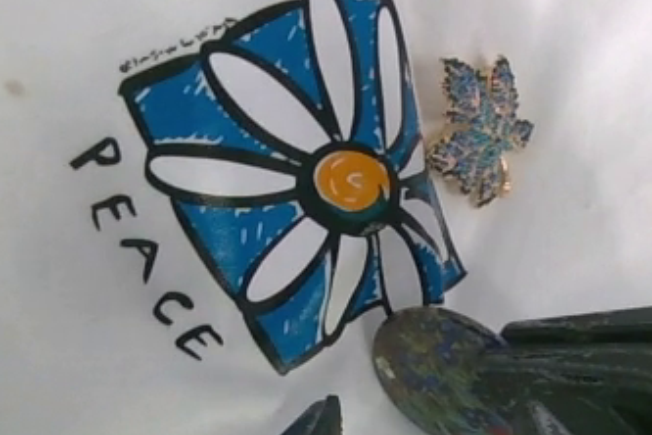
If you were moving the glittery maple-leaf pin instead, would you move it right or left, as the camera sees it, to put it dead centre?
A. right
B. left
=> B.
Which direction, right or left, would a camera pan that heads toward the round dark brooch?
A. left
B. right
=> B.
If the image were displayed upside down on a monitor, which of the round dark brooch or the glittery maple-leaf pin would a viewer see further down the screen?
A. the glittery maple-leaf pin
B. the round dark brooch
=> A.
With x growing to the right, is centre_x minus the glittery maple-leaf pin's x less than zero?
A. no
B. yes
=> B.
